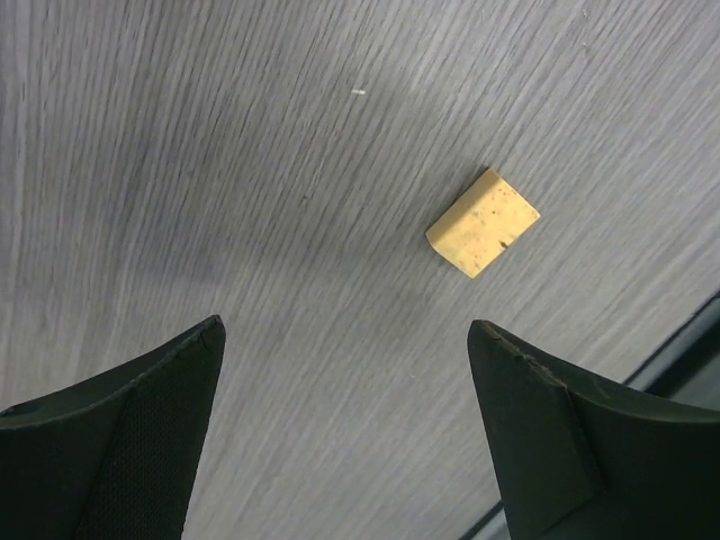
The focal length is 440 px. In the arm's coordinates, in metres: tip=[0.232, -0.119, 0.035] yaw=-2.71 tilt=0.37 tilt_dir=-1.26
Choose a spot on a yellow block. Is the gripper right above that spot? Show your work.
Yellow block: pixel (491, 214)
Spot straight below the gripper: (348, 287)
Error right in the image ≈ 0.047 m
Error up in the image ≈ 0.035 m
Image right, in the arm's axes = (cos(yaw), sin(yaw)) = (cos(-2.71), sin(-2.71)) = (-0.908, -0.418)
Image up, in the arm's axes = (-sin(yaw), cos(yaw)) = (0.418, -0.908)
Move = error right × image right + error up × image up = 0.047 × (-0.908, -0.418) + 0.035 × (0.418, -0.908) = (-0.028, -0.051) m
Goal = tip + move = (0.232, -0.119) + (-0.028, -0.051) = (0.204, -0.170) m
Distance to move = √((-0.028)² + (-0.051)²) = 0.058 m
Lined up (within 0.02 m)? 0.058 ≥ 0.02, so no
